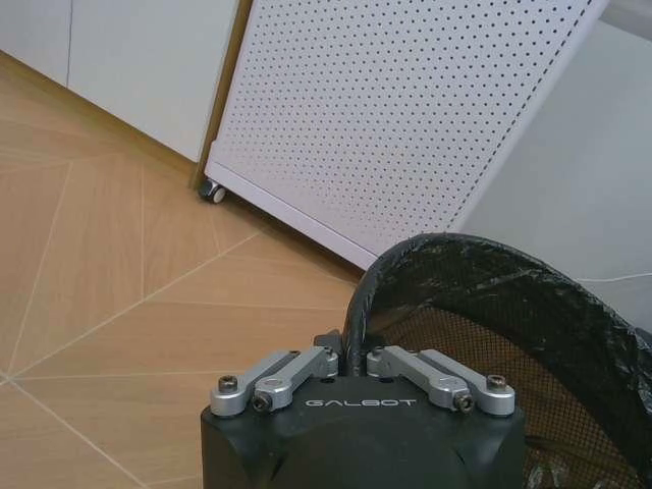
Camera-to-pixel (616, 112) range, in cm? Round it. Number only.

97

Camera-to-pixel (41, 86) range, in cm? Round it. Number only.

105

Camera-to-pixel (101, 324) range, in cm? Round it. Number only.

56

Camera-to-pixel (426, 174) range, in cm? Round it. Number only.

73

